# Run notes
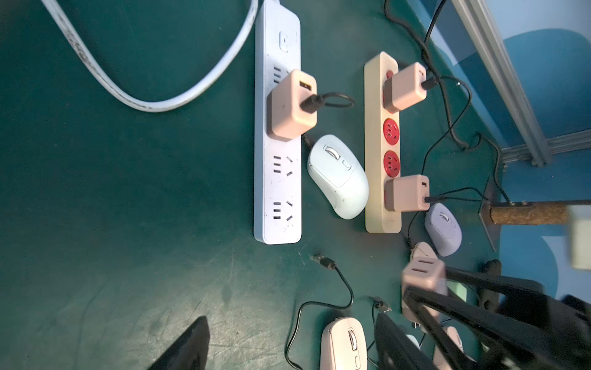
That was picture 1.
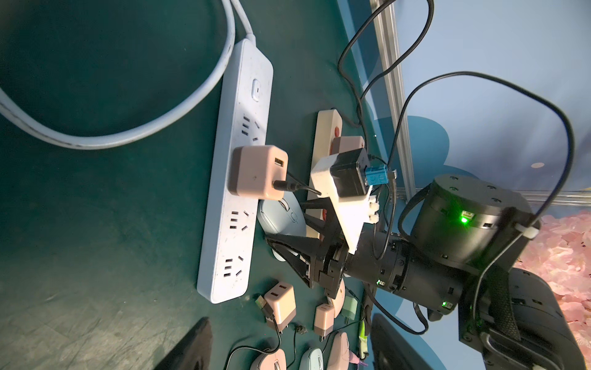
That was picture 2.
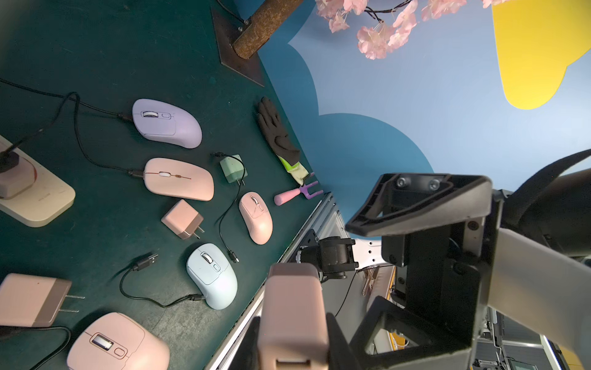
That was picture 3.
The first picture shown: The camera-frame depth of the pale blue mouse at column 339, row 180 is 23.7 centimetres.
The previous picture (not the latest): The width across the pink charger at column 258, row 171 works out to 5.1 centimetres.
